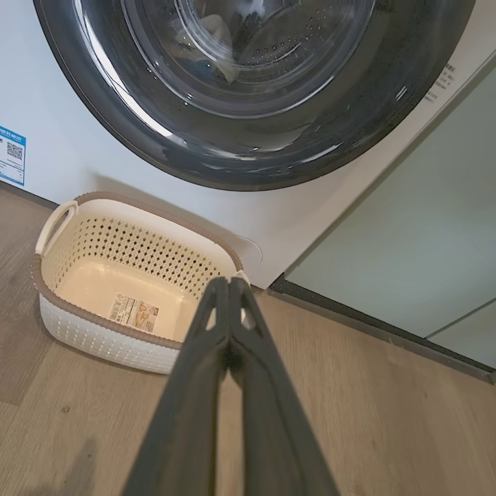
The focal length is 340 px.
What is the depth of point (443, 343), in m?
0.833
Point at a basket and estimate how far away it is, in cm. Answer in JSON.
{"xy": [129, 262], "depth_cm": 63.8}
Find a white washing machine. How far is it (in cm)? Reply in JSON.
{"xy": [226, 109], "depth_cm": 48.0}
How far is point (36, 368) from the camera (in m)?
0.476
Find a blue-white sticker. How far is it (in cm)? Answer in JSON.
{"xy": [6, 143], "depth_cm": 55.5}
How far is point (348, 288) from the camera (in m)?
0.724
